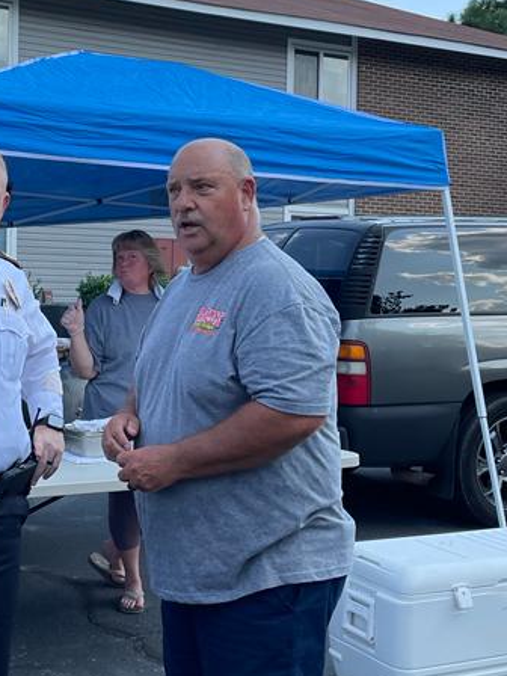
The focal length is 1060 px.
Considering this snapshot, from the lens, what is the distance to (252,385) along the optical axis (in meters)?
2.22

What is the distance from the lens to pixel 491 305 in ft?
22.4

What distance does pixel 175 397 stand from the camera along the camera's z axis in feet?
7.76

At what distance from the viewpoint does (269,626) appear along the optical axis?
7.47 feet

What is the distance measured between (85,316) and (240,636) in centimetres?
313

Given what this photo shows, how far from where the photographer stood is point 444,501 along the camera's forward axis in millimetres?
7547

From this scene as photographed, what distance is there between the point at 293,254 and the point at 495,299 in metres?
1.30

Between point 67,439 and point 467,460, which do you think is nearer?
point 67,439

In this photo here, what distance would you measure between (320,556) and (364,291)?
412 cm

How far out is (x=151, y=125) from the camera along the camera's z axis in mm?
4881

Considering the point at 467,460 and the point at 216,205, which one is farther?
the point at 467,460

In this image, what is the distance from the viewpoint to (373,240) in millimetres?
6523

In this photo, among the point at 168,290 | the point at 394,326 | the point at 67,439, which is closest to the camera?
the point at 168,290

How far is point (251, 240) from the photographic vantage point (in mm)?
2417

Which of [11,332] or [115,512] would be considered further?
[115,512]

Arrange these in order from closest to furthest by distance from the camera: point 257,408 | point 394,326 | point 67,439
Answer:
point 257,408 < point 67,439 < point 394,326

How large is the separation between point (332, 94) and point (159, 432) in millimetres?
14847

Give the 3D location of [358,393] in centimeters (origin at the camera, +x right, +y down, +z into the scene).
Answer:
(60, 32, 617)

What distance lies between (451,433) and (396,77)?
1164 centimetres

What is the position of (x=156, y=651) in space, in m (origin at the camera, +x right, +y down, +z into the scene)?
(-0.42, 1.35, 4.54)

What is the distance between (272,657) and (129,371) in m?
2.96

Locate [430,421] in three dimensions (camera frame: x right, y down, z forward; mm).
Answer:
(1044, 496, 6418)

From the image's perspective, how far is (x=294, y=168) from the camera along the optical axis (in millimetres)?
5191
